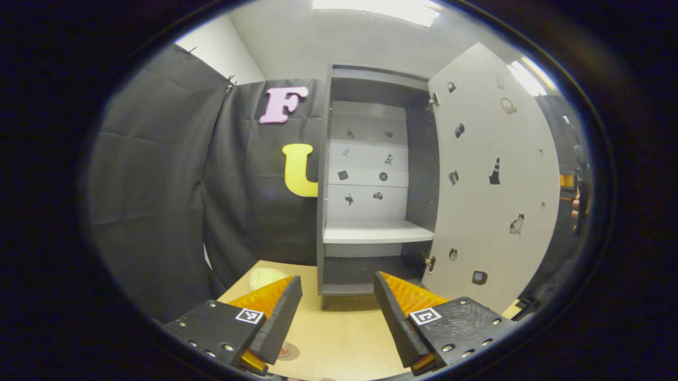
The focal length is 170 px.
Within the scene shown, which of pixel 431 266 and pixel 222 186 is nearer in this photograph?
pixel 431 266

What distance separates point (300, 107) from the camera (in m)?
0.93

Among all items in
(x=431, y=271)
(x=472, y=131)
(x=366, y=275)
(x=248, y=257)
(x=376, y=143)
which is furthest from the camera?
(x=248, y=257)

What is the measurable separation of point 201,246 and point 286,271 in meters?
0.55

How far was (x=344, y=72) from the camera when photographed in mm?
445

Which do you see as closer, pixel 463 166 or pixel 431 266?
pixel 463 166

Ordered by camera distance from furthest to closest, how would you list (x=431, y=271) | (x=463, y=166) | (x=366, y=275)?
(x=366, y=275) → (x=431, y=271) → (x=463, y=166)

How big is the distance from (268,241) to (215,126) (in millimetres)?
913

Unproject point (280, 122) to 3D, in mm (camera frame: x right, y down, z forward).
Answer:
(-348, -484, 900)

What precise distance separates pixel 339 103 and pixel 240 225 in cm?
91.6

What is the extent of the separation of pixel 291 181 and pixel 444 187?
71.7 centimetres

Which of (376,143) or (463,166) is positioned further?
(376,143)

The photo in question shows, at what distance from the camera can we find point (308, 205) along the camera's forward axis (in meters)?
0.88

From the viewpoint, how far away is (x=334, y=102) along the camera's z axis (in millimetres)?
737

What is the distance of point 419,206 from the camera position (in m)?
0.62

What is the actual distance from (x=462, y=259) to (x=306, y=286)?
2.151ft

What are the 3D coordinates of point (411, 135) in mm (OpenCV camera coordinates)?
(339, -299, 685)

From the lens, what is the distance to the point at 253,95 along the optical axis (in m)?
0.89

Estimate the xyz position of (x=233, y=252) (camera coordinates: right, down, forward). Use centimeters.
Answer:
(-62.4, 40.5, 81.0)

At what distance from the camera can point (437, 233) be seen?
461 mm

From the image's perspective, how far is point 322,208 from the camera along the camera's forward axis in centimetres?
44.1

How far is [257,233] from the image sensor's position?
0.85 m

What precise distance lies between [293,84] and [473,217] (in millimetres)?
1296
